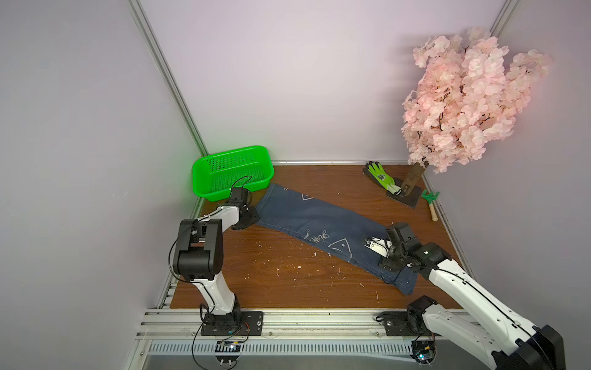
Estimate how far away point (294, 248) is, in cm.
92.5
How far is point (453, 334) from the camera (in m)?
0.544
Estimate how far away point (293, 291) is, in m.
0.825
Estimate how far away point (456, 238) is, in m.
0.996
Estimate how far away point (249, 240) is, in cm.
94.7
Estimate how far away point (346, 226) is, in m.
0.962
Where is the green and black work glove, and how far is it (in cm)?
(391, 185), 110.4 cm
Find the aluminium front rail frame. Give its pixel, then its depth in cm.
(284, 330), 74.3 cm
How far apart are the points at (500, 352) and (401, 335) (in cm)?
31.6
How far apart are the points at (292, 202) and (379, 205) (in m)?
0.416
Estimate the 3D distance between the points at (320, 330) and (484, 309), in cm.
48.6
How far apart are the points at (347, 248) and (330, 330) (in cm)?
29.3
